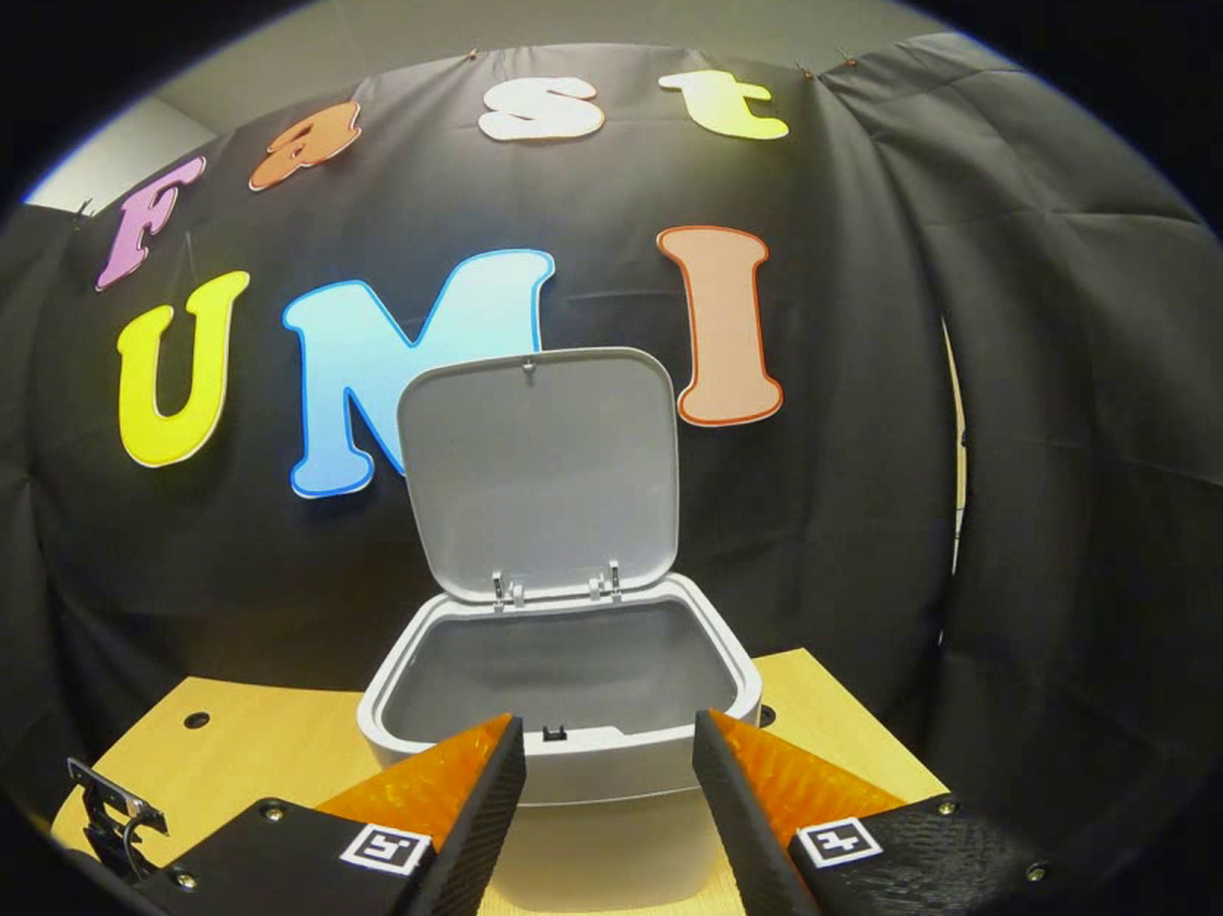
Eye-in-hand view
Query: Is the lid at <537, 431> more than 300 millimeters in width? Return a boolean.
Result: false
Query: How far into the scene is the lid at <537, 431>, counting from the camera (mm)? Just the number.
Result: 292
